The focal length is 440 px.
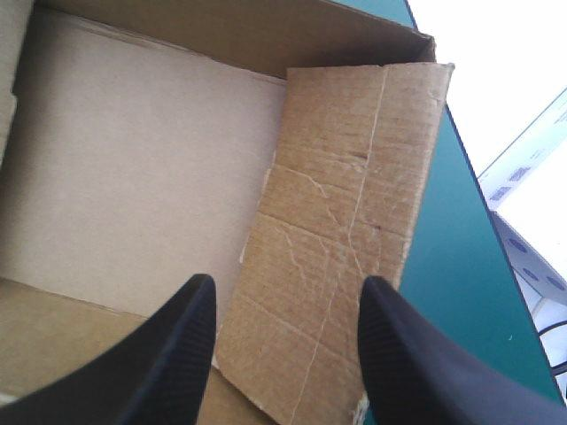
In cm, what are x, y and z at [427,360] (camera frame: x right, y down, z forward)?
(2.6, 3.0, 7.9)

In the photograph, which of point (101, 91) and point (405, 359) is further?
point (101, 91)

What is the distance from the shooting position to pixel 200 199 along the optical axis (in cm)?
29.2

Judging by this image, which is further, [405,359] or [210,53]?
[210,53]

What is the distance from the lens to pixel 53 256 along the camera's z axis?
0.959ft

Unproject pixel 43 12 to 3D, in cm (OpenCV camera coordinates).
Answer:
(-15.7, -11.8, 29.1)

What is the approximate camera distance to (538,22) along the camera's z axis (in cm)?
36.6

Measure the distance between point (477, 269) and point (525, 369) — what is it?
3.01 inches

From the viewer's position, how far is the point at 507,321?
0.30 meters

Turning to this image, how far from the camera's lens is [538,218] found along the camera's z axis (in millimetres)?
319

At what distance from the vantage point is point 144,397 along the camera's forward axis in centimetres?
6.6

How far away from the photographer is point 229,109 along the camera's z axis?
0.29 meters

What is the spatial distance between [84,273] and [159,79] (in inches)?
5.42

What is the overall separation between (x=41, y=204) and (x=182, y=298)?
23.6 cm

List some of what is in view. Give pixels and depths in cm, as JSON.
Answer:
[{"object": "tray", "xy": [134, 159], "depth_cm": 29.1}]

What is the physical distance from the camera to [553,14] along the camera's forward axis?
36.6 centimetres

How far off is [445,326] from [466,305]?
0.02 meters
